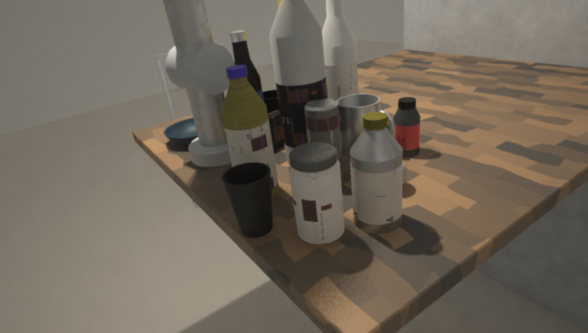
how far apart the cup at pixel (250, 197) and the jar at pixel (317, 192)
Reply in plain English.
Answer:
Looks like 91 mm.
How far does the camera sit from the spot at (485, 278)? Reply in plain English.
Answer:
Roughly 1559 mm from the viewpoint.
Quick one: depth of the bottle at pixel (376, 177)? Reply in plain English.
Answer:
The camera is 474 mm from the bottle at pixel (376, 177).
